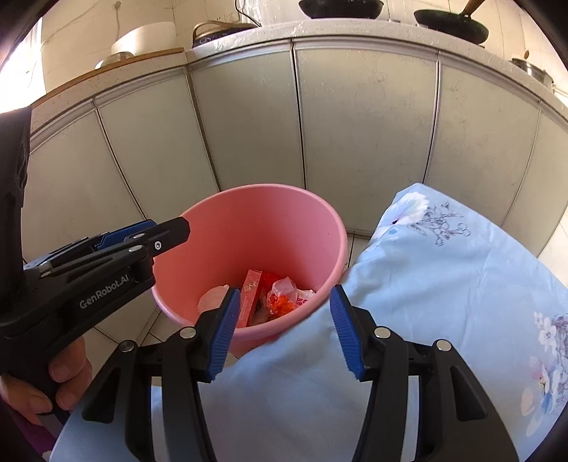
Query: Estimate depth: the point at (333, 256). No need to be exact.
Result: Around 24 centimetres.
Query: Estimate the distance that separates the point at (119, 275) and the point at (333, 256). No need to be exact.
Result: Around 21 centimetres.
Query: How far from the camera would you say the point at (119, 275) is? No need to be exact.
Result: Around 7 centimetres.
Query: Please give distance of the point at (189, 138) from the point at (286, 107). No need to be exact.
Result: Around 36 centimetres.
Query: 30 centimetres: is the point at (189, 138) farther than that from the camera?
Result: Yep.
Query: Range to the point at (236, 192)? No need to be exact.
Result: Around 31 centimetres.
